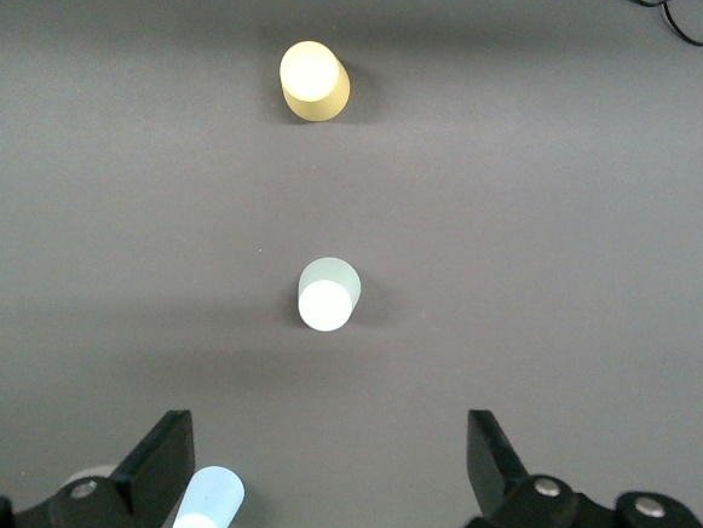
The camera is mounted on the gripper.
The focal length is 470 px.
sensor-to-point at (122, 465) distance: 11.7 centimeters
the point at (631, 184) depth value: 55.2 centimeters
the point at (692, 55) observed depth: 52.5 centimeters
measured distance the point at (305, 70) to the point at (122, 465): 40.7 centimeters
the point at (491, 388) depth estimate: 60.1 centimeters
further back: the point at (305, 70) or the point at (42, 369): The point at (42, 369)
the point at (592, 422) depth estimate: 60.9 centimeters
